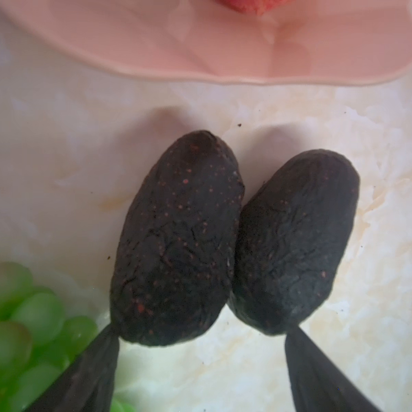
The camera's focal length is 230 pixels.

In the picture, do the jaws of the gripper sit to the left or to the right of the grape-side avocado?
Left

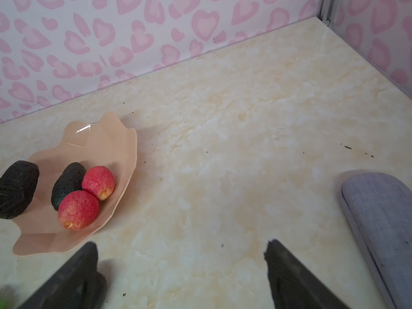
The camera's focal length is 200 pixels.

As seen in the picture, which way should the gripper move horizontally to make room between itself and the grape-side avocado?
Right

